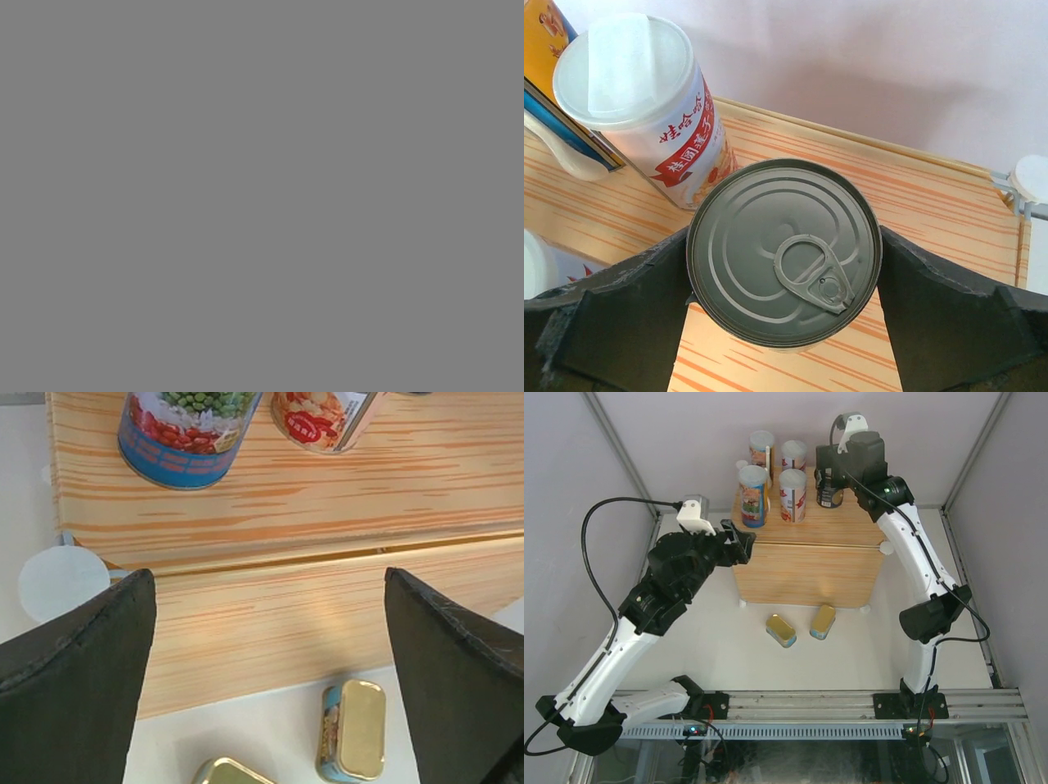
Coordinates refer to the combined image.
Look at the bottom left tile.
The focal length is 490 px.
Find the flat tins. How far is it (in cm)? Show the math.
Position in the image: (353, 728)
Edges: (320, 731), (383, 733)
Span in pixels = sqrt((383 - 320)^2 + (733 - 731)^2) = 63 px
Real span: about 6.6 cm
Distance from the camera = focal length * real span / span in pixels = 490 * 6.6 / 63 = 51.3 cm
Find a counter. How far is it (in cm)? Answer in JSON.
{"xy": [472, 460], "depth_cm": 35.5}
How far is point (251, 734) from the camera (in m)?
0.504
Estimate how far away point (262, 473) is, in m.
0.285
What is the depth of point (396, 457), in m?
0.331
